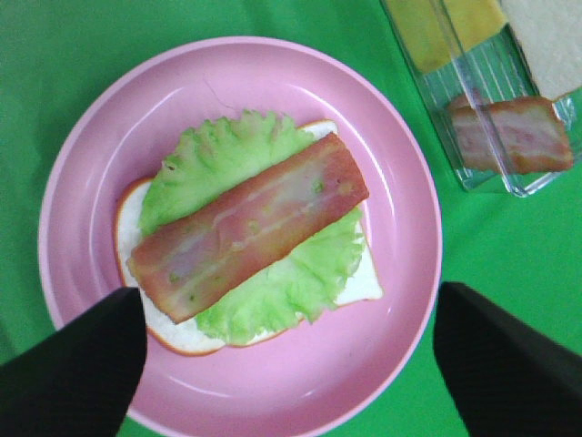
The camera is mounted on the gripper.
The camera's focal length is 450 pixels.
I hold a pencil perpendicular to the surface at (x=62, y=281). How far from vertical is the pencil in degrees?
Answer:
53
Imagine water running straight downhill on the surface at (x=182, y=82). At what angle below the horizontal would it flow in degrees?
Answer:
45
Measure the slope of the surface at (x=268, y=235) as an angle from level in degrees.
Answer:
2
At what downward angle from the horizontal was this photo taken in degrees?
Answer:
69
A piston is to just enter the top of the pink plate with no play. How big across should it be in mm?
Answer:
195
